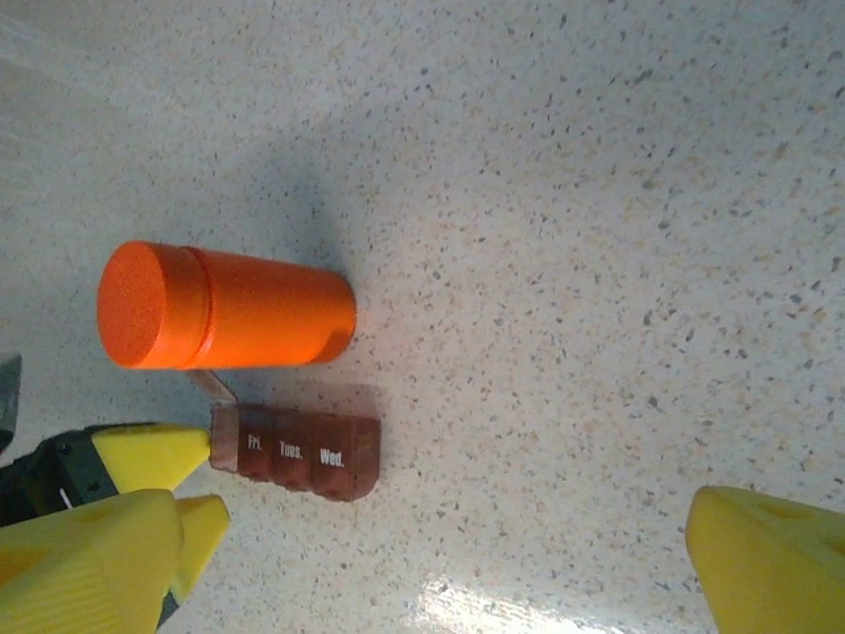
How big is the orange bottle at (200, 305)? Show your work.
Actual size: about 11.6 cm
Opposite edges: (98, 305), (354, 305)
Size in the image = 354 - 98 = 256 px
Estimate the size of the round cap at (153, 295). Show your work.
Actual size: about 4.7 cm
Opposite edges: (153, 243), (153, 367)
Size in the image = 367 - 243 = 124 px
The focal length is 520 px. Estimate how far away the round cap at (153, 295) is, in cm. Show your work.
Depth = focal length * actual size / size in the image = 520 * 4.7 / 124 = 19.7 cm
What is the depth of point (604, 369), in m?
0.207
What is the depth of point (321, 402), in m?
0.289
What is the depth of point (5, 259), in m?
0.545
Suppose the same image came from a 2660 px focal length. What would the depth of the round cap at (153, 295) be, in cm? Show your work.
Depth = focal length * actual size / size in the image = 2660 * 4.7 / 124 = 100.8 cm
